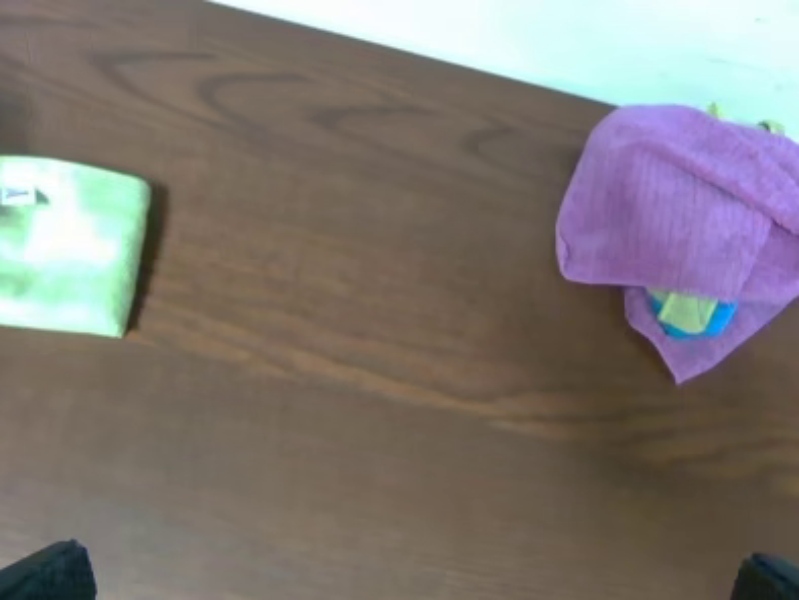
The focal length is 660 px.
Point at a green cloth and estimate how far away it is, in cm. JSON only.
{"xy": [29, 264], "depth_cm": 46.6}
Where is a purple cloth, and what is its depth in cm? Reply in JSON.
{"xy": [704, 205], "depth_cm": 50.2}
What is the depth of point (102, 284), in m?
0.47
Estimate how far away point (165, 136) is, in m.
0.55
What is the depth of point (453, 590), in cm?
44.2
